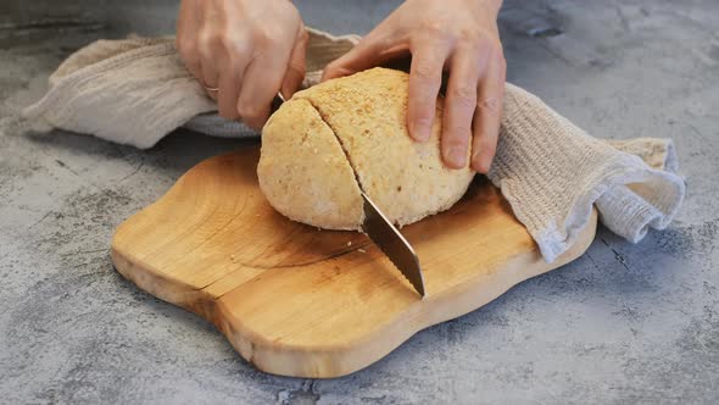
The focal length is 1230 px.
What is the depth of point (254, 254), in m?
0.899
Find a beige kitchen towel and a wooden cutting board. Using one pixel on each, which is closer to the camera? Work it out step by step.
Beige kitchen towel: pixel (523, 151), depth ≈ 97.4 cm
Wooden cutting board: pixel (317, 271), depth ≈ 88.0 cm
Comparison: 88.0 < 97.4
Closer: wooden cutting board
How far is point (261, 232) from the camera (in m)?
0.924
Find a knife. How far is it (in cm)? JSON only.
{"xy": [384, 234], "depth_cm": 88.0}
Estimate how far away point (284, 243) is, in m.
0.912
